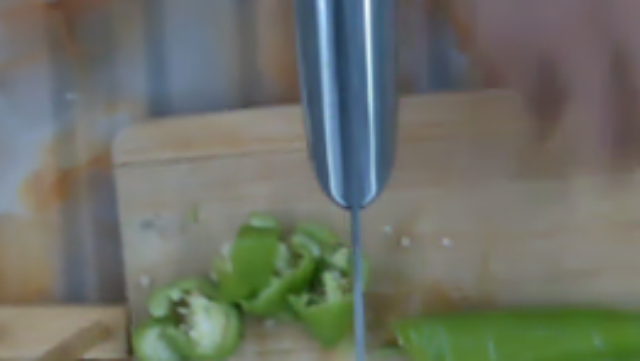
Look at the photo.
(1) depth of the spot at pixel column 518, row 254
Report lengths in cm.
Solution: 44.0 cm
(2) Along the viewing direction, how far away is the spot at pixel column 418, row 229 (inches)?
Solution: 17.5 in
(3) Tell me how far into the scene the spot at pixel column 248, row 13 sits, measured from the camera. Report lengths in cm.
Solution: 46.6 cm
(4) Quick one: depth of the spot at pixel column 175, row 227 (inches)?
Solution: 17.9 in
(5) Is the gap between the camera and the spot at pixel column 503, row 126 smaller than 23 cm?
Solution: no
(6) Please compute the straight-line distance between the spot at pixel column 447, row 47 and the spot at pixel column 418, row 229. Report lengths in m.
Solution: 0.077 m
